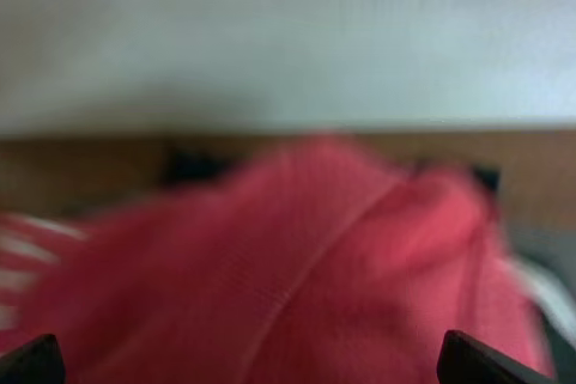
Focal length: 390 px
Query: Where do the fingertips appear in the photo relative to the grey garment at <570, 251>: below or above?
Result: Below.
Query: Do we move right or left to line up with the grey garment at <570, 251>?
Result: Right.
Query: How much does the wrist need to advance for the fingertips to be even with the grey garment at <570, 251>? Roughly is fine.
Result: 6 inches.
